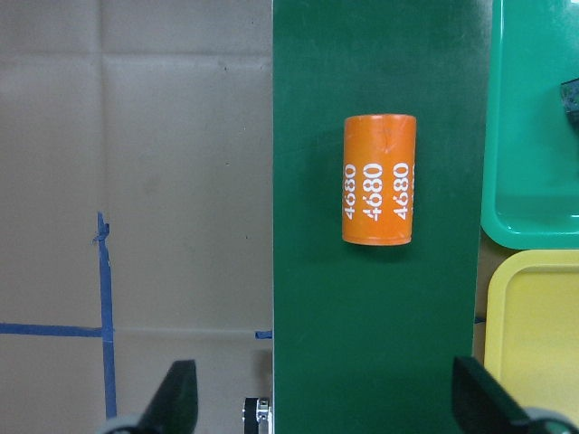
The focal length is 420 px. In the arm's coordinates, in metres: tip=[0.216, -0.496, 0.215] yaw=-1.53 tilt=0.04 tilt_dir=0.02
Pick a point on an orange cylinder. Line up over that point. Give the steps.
Orange cylinder: at (378, 140)
Where the gripper would land: (308, 281)
Error right in the picture ≈ 0.047 m
Error up in the picture ≈ 0.096 m
Picture right, in the arm's axes = (cos(yaw), sin(yaw)) = (cos(-1.53), sin(-1.53)) = (0.041, -0.999)
Picture up, in the arm's axes = (-sin(yaw), cos(yaw)) = (0.999, 0.041)
Move = error right × picture right + error up × picture up = 0.047 × (0.041, -0.999) + 0.096 × (0.999, 0.041) = (0.098, -0.043) m
Goal = tip + move = (0.216, -0.496) + (0.098, -0.043) = (0.314, -0.539) m
Distance to move = √(0.098² + (-0.043)²) = 0.107 m
Lined up already (within 0.02 m)? 0.107 ≥ 0.02, so no
